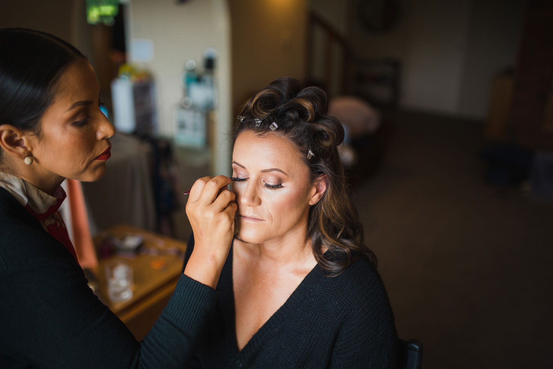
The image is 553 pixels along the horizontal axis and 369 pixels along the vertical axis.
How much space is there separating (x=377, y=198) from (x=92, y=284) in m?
3.34

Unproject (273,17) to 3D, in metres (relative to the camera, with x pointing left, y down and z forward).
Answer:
(0.04, -1.84, 4.78)

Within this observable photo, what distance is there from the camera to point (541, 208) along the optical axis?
430cm

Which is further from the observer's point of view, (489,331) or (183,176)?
(183,176)

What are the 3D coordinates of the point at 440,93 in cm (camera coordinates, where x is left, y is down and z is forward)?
(-341, -188, 900)

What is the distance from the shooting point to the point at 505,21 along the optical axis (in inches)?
305

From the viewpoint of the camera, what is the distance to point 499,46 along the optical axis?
7.91 m

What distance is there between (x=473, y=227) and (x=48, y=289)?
3800 mm

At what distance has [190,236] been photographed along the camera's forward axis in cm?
137

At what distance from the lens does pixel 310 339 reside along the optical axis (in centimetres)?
107

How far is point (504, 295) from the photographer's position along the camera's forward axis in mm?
2830

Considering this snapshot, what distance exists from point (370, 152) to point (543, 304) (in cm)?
264

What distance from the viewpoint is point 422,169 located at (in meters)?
5.50

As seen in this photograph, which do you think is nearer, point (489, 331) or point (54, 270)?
point (54, 270)

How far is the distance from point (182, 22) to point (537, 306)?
501 centimetres

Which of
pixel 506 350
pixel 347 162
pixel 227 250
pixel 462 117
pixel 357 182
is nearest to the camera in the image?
pixel 227 250

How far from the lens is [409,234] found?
3695mm

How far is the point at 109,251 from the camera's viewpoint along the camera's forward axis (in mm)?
1952

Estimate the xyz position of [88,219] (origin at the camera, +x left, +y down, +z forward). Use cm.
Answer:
(90, 16, 206)

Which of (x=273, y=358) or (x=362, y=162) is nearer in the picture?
(x=273, y=358)

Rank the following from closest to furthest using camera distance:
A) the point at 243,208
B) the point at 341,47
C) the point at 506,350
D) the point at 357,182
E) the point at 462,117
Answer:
the point at 243,208, the point at 506,350, the point at 357,182, the point at 341,47, the point at 462,117

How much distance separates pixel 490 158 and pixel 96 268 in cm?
447

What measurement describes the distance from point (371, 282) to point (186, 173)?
4.06 meters
